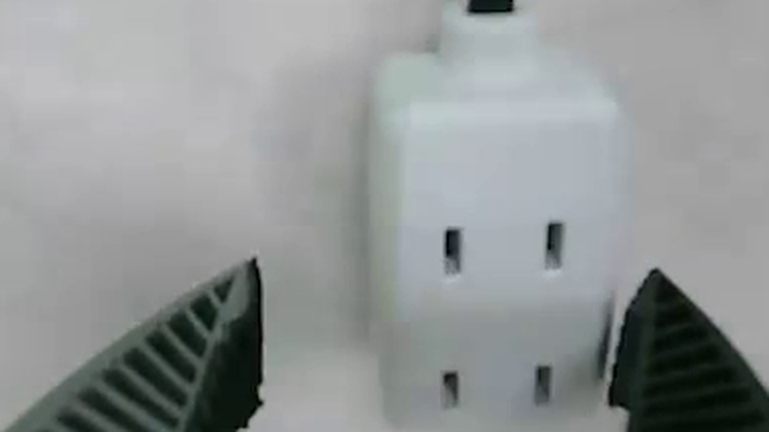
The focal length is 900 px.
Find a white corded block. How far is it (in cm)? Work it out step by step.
Pixel: (499, 155)
Edges: (496, 15), (496, 417)
Size in pixels = 417 - 15 = 402 px
Physical size: about 5.2 cm
Distance from the camera = focal length * physical size / size in pixels = 900 * 5.2 / 402 = 11.6 cm
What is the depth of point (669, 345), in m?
0.105
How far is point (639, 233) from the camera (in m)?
0.130
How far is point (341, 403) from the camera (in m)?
0.143
